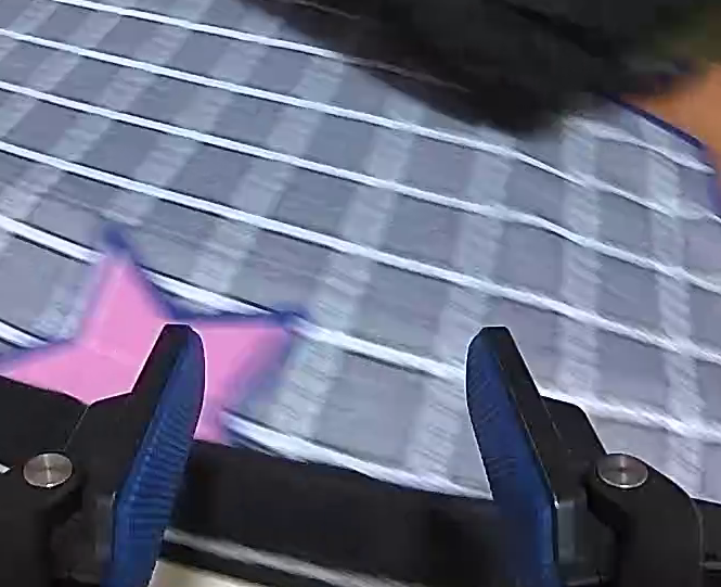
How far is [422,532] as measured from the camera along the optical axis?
165mm

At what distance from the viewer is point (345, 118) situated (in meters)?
0.283

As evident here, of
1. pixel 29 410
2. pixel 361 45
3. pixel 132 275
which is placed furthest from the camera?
pixel 361 45

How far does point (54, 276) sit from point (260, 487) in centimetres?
10.6

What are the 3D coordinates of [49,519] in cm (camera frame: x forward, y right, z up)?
(6.7, -3.4, -2.7)

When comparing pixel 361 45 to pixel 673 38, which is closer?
pixel 361 45

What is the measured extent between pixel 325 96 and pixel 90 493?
24.6 cm

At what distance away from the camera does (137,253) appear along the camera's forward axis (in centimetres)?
22.4

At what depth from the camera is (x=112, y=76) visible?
0.285 meters

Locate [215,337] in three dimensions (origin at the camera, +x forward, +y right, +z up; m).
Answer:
(0.209, -0.046, -0.015)

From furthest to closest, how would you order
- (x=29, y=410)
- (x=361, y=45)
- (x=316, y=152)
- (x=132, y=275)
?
(x=361, y=45) → (x=316, y=152) → (x=132, y=275) → (x=29, y=410)

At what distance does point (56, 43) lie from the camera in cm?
29.6

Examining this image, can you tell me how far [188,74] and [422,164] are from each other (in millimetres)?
118

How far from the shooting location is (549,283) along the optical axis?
0.240 m

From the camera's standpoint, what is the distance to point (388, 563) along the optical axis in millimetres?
159

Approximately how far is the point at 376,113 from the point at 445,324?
0.112 meters

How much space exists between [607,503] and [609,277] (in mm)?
185

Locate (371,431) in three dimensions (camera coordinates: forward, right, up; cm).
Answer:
(19.6, 0.3, -4.1)

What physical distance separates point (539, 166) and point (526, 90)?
0.113 ft

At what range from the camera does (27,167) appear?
243 mm

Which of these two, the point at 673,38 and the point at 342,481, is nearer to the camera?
the point at 342,481

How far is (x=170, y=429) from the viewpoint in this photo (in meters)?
0.094

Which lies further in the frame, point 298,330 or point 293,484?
point 298,330
